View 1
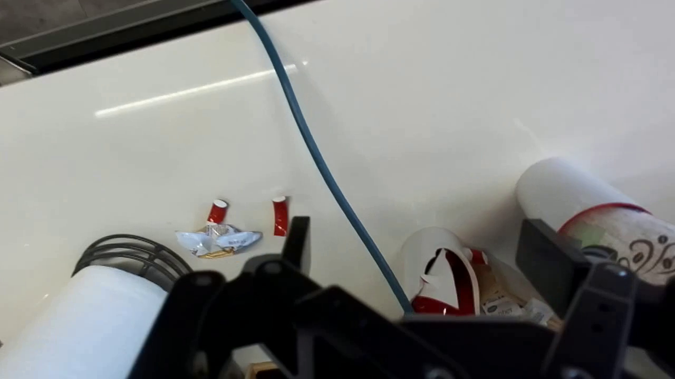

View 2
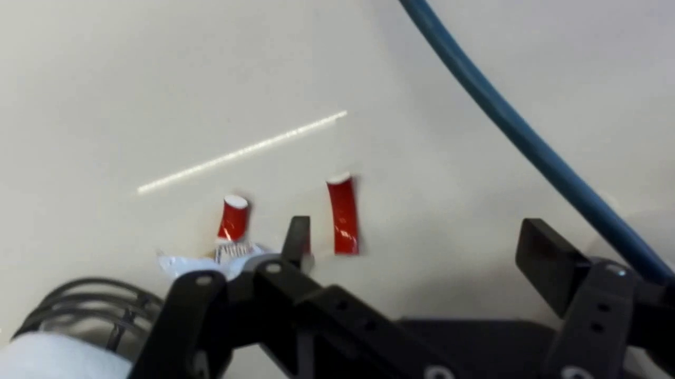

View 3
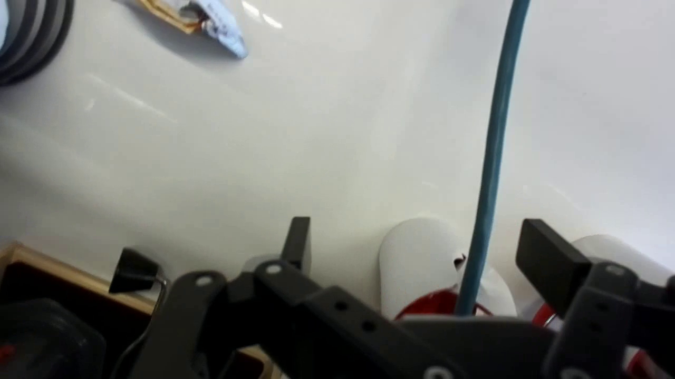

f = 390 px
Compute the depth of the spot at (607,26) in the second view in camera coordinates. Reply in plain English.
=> Somewhere near 20.6 centimeters.
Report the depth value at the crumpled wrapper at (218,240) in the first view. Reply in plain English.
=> The depth is 45.7 centimeters.
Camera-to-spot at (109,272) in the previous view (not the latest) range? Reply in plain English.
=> Its depth is about 30.2 centimeters.
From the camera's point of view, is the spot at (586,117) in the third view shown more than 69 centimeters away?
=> no
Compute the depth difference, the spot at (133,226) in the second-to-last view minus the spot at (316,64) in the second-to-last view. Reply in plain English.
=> 5.4 centimeters farther.
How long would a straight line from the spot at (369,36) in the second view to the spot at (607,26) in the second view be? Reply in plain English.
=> ~12.6 centimeters
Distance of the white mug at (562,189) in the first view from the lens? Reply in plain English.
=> It's 36.3 centimeters away.
